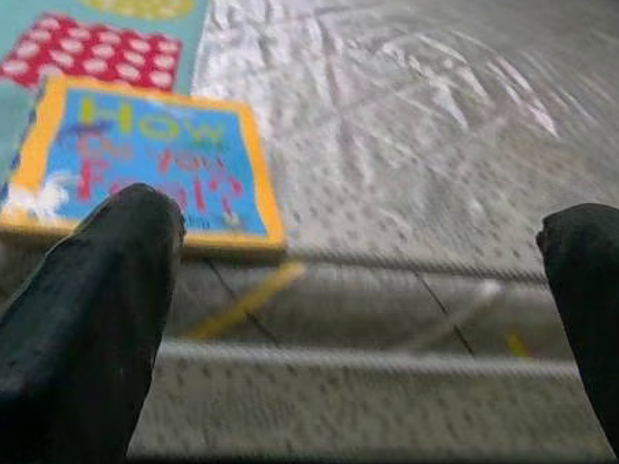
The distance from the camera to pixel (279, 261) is 15 inches.
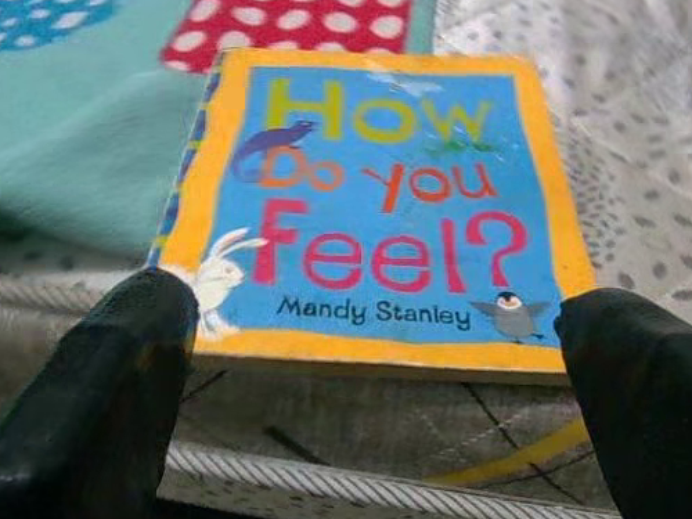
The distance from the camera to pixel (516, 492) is 9 inches.
